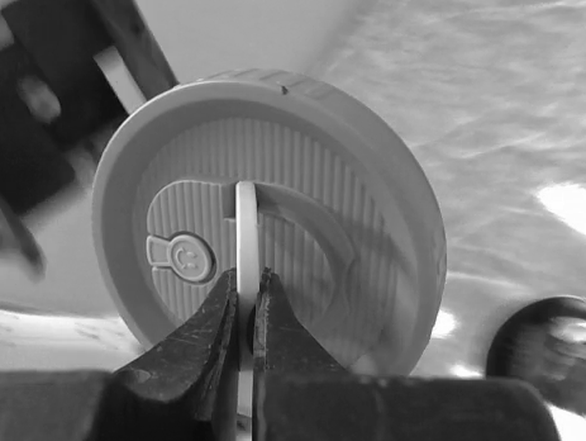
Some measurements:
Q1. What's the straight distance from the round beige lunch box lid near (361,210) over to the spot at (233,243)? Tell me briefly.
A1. Estimated: 41 millimetres.

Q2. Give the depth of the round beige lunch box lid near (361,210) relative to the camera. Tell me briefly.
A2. Maybe 136 millimetres.

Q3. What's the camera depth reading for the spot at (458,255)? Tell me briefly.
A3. Roughly 505 millimetres from the viewpoint.

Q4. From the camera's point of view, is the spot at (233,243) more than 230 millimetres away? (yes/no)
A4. No.

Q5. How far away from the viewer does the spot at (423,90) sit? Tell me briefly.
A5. It's roughly 606 millimetres from the lens.

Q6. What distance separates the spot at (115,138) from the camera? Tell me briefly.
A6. Looks like 149 millimetres.

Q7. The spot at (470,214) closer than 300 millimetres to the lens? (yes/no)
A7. No.

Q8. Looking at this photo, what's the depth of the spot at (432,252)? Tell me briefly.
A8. The spot at (432,252) sits about 134 millimetres away.

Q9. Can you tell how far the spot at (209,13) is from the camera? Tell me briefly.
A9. 684 millimetres, roughly.

